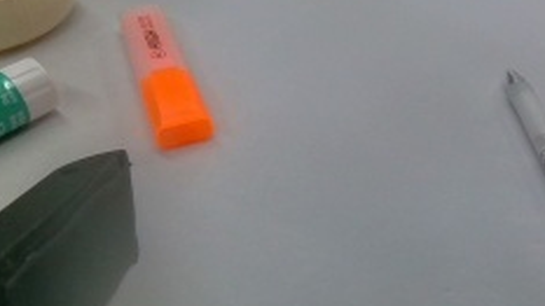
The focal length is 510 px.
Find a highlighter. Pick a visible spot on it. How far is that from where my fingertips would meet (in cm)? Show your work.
Where the fingertips would meet: pixel (364, 164), depth ≈ 11.2 cm
Highlighter: pixel (178, 115), depth ≈ 20.8 cm
Forward = object depth - fingertip depth = 20.8 - 11.2 = 9.6 cm
Right of the fingertips ≈ -6.8 cm
Down from the fingertips ≈ -1.4 cm
Distance = √(forward² + right² + down²) = √(9.6² + (-6.8)² + (-1.4)²) = 11.8 cm
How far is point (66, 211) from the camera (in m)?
0.070
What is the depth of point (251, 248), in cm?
17.2
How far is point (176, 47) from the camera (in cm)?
25.3
